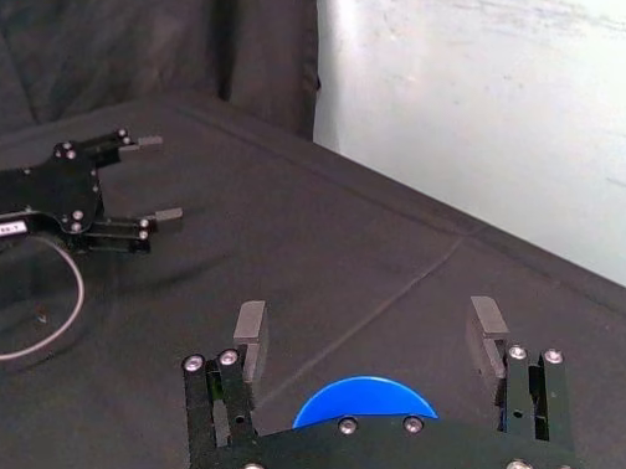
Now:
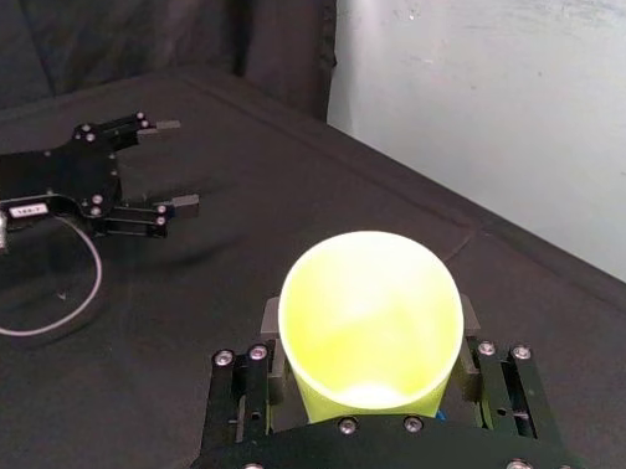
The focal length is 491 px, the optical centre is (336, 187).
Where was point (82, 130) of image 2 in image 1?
[63, 148]
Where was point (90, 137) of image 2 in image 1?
[70, 154]
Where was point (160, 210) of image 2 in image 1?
[143, 224]
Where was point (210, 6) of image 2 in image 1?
[193, 32]
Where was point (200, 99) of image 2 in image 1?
[185, 123]
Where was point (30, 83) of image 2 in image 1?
[13, 112]
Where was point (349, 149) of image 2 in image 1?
[335, 165]
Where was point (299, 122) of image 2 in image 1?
[285, 140]
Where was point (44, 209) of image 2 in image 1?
[22, 227]
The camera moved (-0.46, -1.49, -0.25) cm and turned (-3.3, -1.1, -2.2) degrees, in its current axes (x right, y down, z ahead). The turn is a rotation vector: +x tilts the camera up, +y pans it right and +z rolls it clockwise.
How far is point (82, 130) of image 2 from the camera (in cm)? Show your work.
Same point in image 1: (63, 148)
Lens distortion: small
Corrected for the turn = (63, 148) rotated by (3.3, 1.1, 2.2) degrees = (76, 110)
Disparity in y = 110 - 130 = -20 px
Pixels from centre = 110 - 187 = -77 px
Depth = (focal length · move down - pixels from centre · move ahead) / disparity = (491 · (-1.49) - (-77) · (-0.25)) / (-20) = (-731.59 - 19.25) / (-20) = -750.84 / (-20) = 37.5 cm
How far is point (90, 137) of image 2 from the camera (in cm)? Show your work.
Same point in image 1: (70, 154)
Lens distortion: small
Corrected for the turn = (70, 154) rotated by (3.3, 1.1, 2.2) degrees = (82, 116)
Disparity in y = 116 - 137 = -21 px
Pixels from centre = 116 - 187 = -71 px
Depth = (focal length · move down - pixels from centre · move ahead) / disparity = (491 · (-1.49) - (-71) · (-0.25)) / (-21) = (-731.59 - 17.75) / (-21) = -749.34 / (-21) = 35.7 cm
